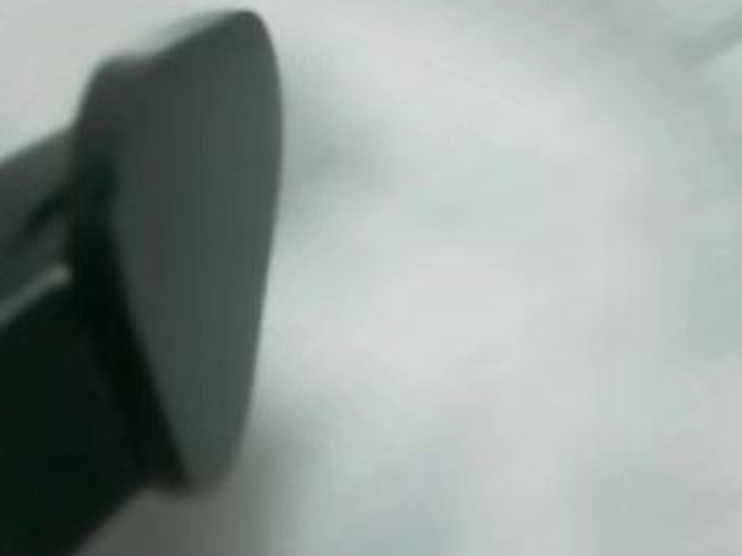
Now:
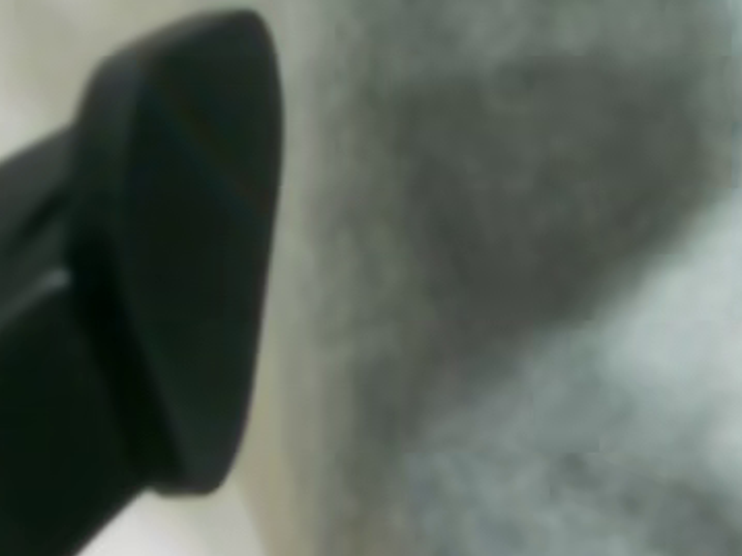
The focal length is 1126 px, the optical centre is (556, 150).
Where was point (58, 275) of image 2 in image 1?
on the gripper
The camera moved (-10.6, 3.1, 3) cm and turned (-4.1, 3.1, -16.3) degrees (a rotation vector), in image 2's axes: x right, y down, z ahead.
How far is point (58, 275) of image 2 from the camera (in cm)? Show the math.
Same point in image 1: it moves with the camera, so can't triangulate
Depth by eye ≈ 7.9 cm
